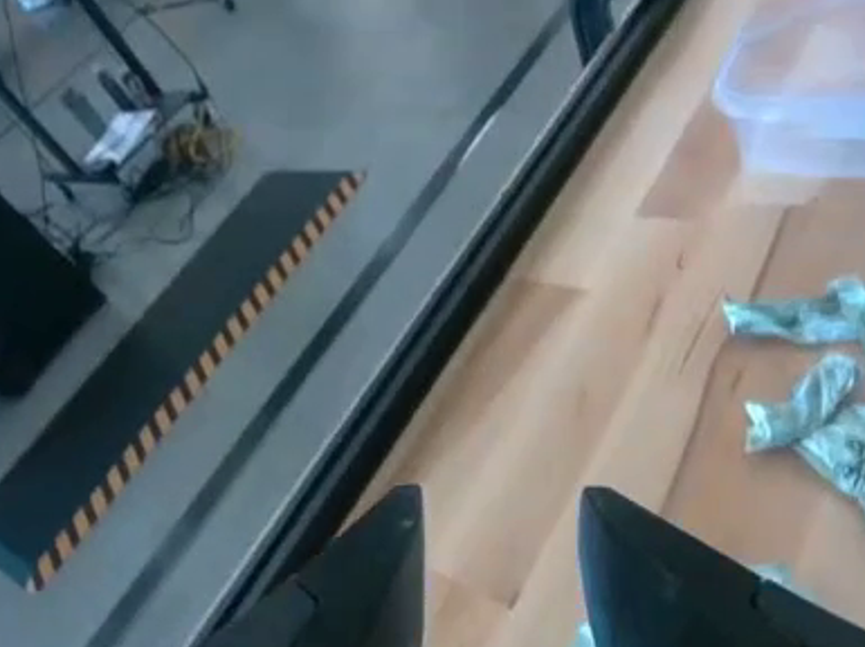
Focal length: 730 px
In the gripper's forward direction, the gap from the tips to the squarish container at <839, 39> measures 0.337 m.
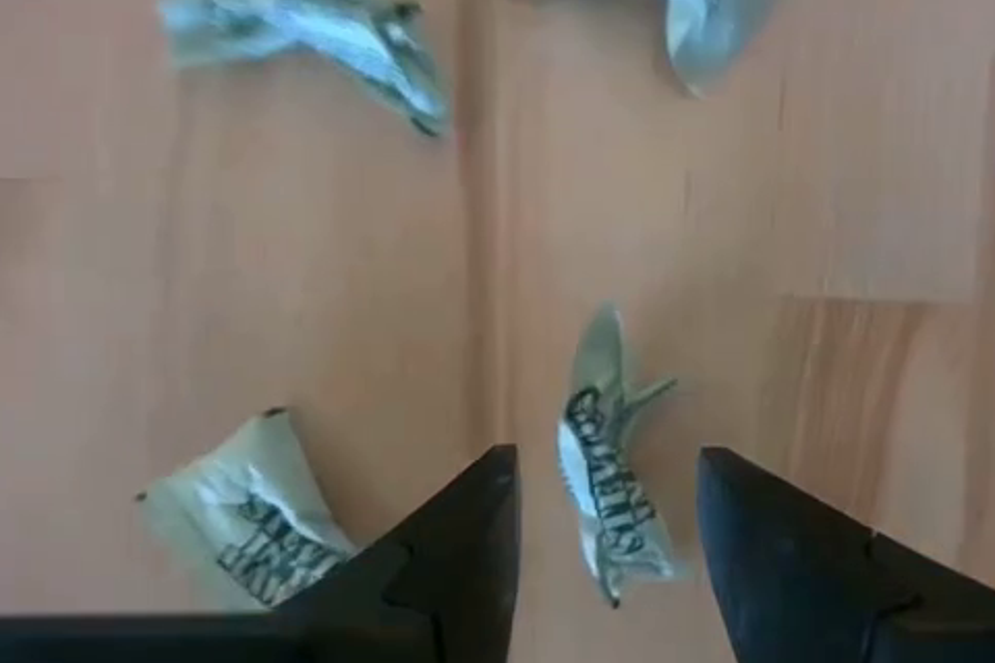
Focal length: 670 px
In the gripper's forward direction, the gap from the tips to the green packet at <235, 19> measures 0.031 m.
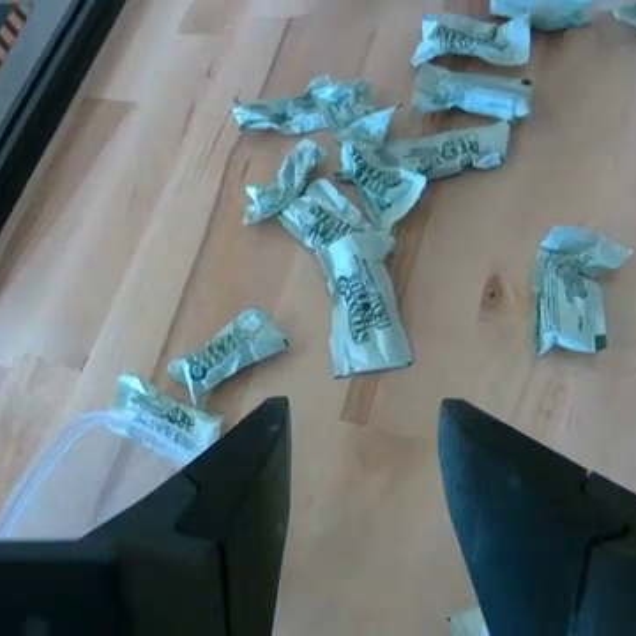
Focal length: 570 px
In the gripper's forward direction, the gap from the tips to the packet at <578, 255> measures 0.124 m.
